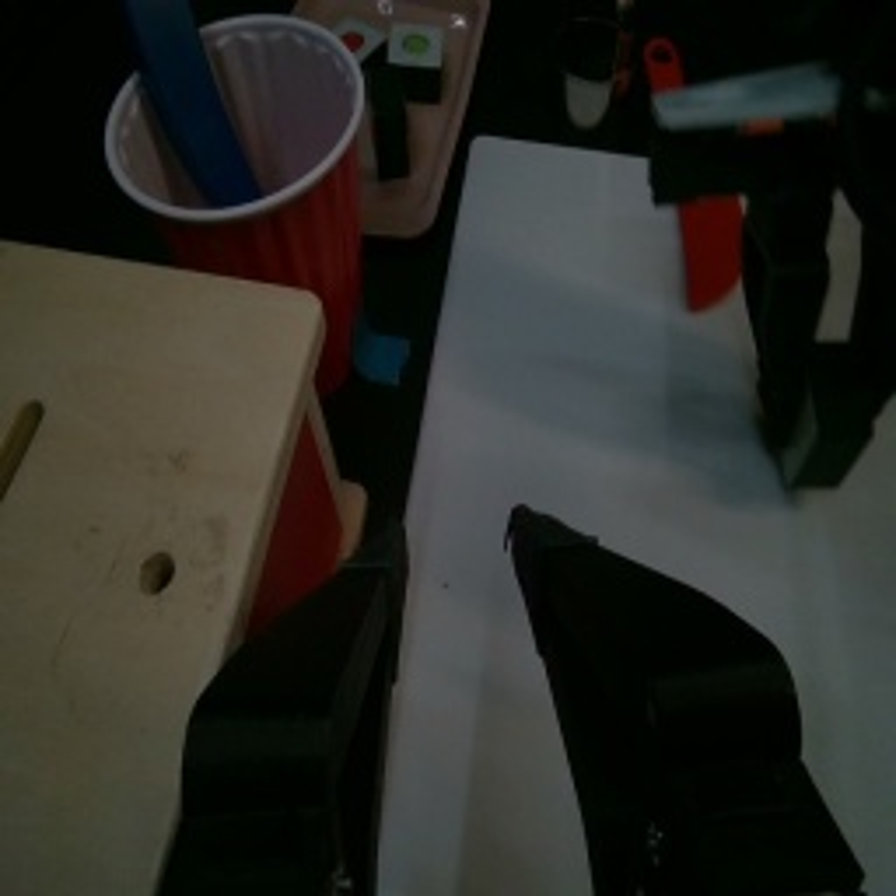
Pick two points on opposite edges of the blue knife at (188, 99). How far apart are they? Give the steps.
Physical size ~ 2.4 cm
Edges: (156, 112), (215, 90)
Apparent size = sqrt((215 - 156)**2 + (112 - 90)**2) = 63 px
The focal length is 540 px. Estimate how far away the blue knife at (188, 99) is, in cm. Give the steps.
Depth = focal length * physical size / apparent size = 540 * 2.4 / 63 = 20.6 cm
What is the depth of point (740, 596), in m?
0.23
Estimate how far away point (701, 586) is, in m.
0.23
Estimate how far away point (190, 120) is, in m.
0.21
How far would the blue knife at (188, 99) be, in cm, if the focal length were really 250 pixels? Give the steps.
Depth = focal length * physical size / apparent size = 250 * 2.4 / 63 = 9.5 cm
